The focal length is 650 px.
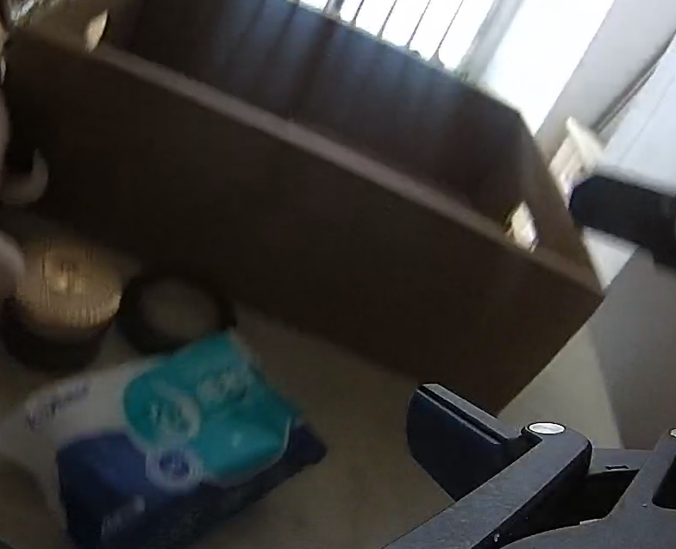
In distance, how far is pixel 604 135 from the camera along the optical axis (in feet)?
5.540

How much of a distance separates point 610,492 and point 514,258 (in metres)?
0.260

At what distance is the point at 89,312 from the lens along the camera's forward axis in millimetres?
256

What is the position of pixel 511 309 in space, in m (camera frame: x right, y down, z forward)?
(0.102, 0.021, 0.368)

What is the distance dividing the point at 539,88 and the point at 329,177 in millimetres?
1718

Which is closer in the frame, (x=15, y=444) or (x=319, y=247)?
(x=15, y=444)

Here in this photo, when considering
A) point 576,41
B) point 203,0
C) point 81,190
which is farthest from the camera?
point 576,41

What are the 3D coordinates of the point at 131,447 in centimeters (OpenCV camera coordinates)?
(-7.0, 6.1, 21.1)

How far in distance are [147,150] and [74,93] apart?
0.049m

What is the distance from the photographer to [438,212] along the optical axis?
328 millimetres

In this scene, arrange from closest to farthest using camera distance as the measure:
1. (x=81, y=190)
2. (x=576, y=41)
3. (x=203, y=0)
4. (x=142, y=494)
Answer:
(x=142, y=494)
(x=81, y=190)
(x=203, y=0)
(x=576, y=41)

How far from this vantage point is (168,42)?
54.7 centimetres

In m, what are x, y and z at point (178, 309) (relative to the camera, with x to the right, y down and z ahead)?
(-0.082, 0.019, 0.328)

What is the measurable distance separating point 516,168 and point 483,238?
8.63 inches

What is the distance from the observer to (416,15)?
2.276 metres

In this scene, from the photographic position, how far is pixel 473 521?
0.077 m

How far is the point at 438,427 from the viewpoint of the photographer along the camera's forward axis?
0.128 meters

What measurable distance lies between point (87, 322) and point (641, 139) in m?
0.975

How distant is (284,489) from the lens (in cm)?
28.6

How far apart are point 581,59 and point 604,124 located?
0.658 ft

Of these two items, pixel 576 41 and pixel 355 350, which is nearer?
pixel 355 350

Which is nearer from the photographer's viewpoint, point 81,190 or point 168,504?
point 168,504

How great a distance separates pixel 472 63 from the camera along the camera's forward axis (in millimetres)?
2320
